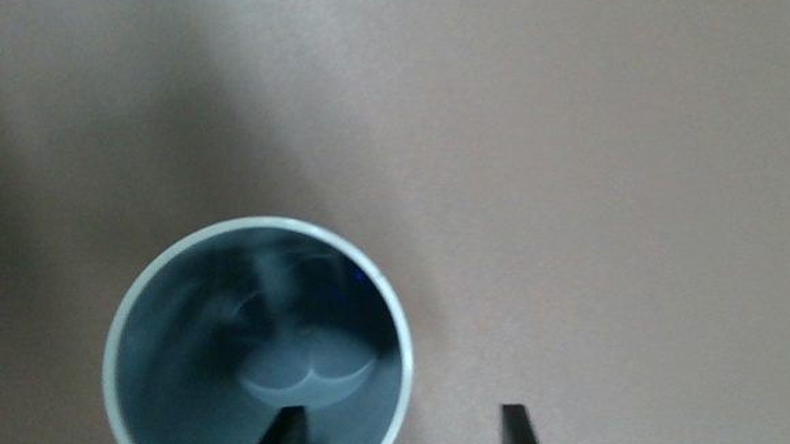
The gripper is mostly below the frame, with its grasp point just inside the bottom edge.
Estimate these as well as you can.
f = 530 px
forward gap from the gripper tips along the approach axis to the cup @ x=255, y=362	55 mm
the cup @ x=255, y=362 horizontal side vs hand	left
